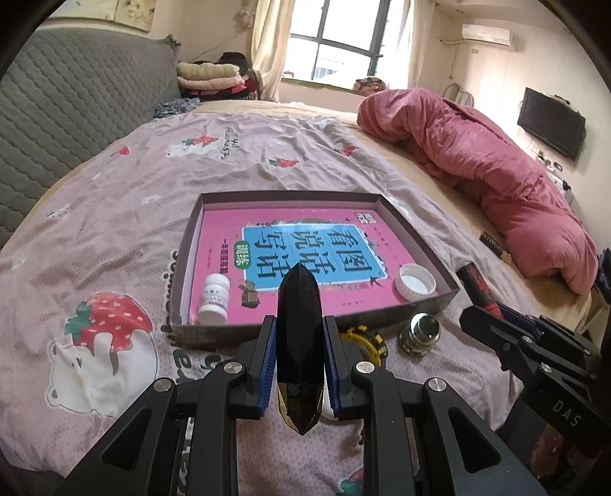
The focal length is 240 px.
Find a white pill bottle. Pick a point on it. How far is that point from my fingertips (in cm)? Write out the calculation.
Where the fingertips would meet: at (301, 323), depth ≈ 13.1 cm
White pill bottle: at (215, 295), depth ≈ 19.3 cm
Forward = object depth − fingertip depth = 19.3 − 13.1 = 6.2 cm
Right of the fingertips ≈ -7.4 cm
Down from the fingertips ≈ -0.6 cm
Total distance = √(forward² + right² + down²) = √(6.2² + (-7.4)² + (-0.6)²) = 9.7 cm
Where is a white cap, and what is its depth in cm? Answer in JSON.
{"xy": [414, 283], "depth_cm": 26.5}
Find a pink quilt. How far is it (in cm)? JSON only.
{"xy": [453, 140], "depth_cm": 58.3}
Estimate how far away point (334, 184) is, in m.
0.47
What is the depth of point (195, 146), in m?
0.54
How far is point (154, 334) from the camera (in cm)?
17.2
